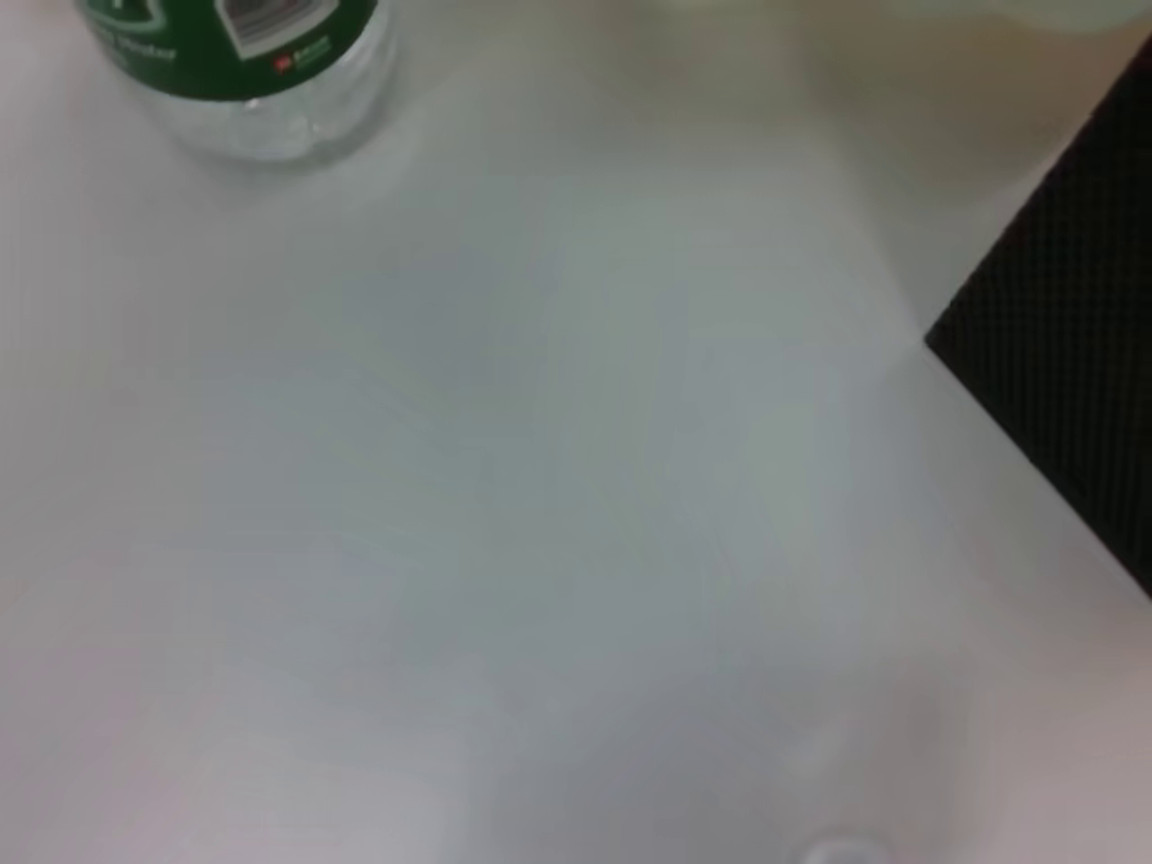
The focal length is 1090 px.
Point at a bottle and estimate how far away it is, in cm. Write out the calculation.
Pixel: (249, 80)
Endpoints: (132, 81), (386, 81)
Size in the image = 386 - 132 = 254 px
Actual size ≈ 5.1 cm
Distance from the camera = focal length × actual size / size in the image = 1090 × 5.1 / 254 = 21.9 cm
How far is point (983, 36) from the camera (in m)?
0.249
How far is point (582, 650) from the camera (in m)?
0.209
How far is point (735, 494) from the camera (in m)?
0.219
